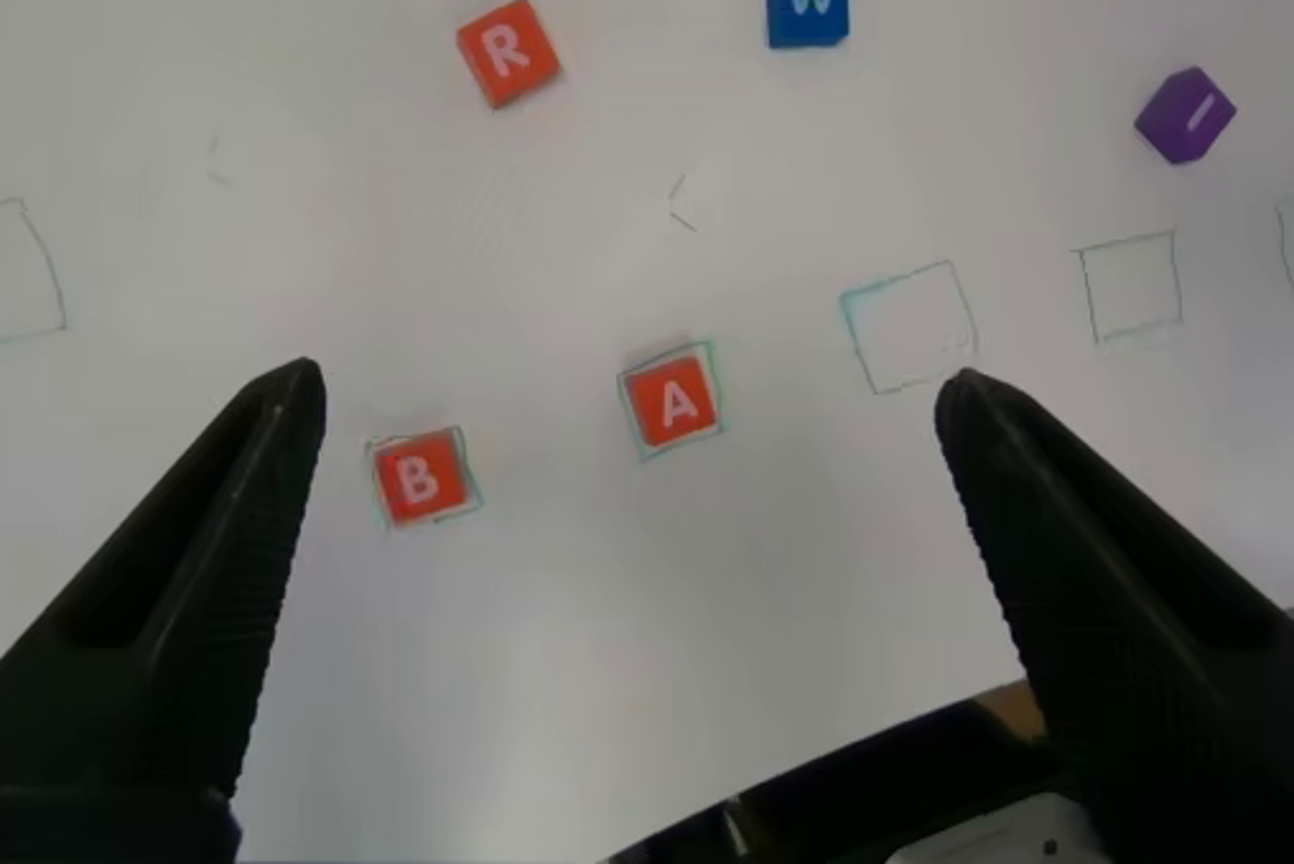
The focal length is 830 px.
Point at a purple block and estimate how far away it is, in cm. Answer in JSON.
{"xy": [1190, 110], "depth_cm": 36.8}
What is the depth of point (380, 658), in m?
0.348
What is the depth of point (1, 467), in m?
0.315
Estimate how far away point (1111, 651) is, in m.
0.084
